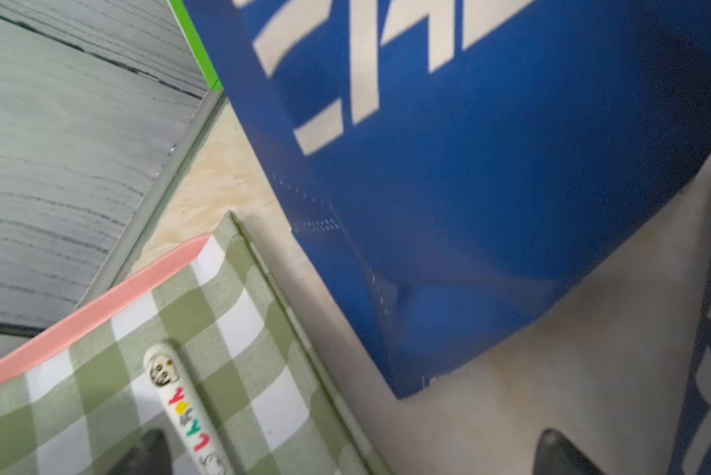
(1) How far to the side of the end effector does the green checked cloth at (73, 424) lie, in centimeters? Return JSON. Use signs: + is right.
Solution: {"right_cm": -11.9}
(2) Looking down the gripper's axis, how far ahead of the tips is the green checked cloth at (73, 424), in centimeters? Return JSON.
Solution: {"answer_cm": 7.0}
